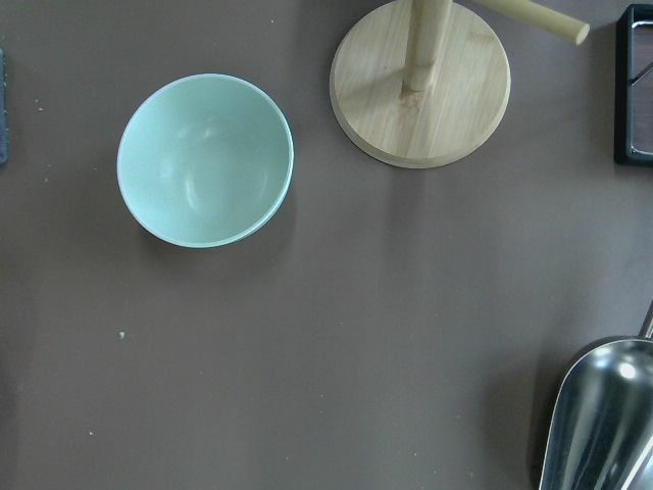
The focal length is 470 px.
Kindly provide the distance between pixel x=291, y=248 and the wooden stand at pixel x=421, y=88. 170 millimetres
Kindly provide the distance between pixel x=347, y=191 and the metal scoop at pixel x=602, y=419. 253 millimetres
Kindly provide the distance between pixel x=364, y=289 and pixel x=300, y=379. 88 millimetres
